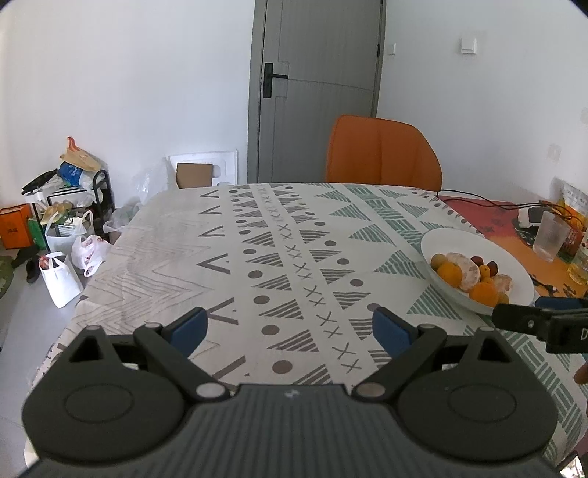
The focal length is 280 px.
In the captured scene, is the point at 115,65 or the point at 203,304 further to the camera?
the point at 115,65

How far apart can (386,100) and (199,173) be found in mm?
1348

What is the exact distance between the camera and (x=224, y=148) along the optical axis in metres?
1.68

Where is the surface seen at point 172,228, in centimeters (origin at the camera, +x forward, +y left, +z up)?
(43.5, 20.2, 3.0)

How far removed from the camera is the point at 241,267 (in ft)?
1.17

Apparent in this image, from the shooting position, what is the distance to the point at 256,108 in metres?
1.58

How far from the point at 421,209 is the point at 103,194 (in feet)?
6.12

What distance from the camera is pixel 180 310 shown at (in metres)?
0.28

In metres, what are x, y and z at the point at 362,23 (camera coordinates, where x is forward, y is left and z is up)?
(1.362, -0.485, 1.516)

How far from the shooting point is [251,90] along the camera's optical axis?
4.946ft

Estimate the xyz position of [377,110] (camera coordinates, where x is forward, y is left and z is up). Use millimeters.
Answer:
(1711, -613, 960)

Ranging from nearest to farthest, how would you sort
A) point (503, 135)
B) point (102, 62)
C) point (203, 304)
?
point (203, 304)
point (503, 135)
point (102, 62)

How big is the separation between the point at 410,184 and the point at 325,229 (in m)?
0.66

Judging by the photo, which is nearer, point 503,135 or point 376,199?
point 376,199

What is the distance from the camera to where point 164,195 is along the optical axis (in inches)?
22.16

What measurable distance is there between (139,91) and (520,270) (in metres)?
1.96

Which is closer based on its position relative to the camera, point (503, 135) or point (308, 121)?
point (503, 135)

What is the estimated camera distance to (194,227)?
0.44 meters

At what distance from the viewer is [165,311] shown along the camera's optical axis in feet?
0.92

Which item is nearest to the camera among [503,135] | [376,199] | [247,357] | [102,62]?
[247,357]

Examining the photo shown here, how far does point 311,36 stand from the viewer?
137.7cm

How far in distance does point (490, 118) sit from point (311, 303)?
113.3cm

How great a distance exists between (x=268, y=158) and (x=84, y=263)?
134.2cm
